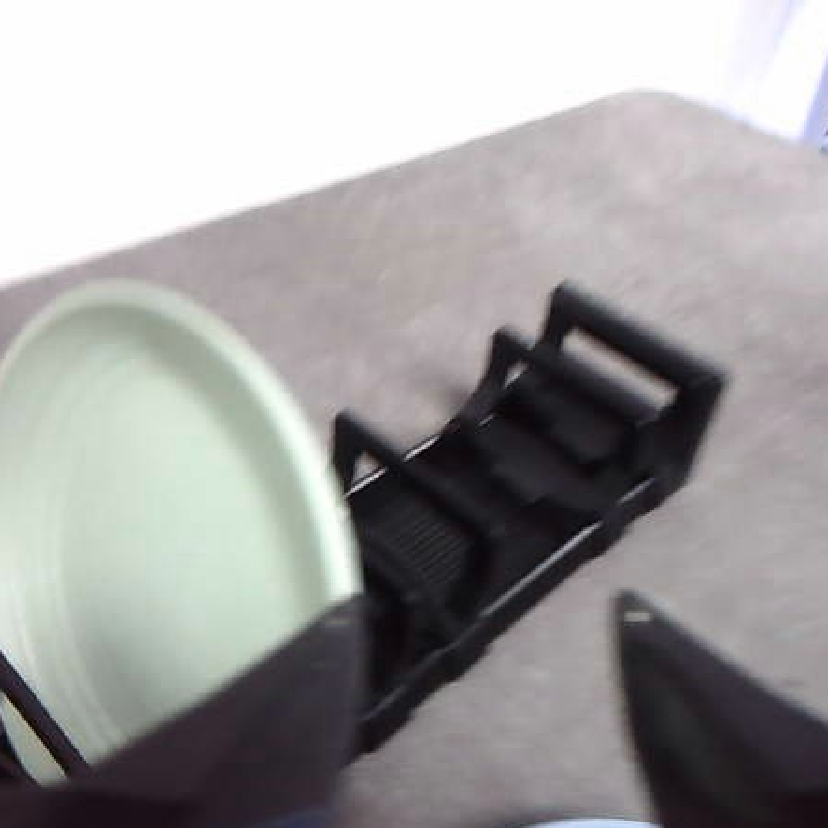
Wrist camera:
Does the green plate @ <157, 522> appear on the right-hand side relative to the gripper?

no

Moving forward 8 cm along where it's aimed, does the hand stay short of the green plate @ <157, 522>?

yes

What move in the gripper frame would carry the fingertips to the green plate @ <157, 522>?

11.7 cm left; 5.7 cm down; 15.8 cm forward

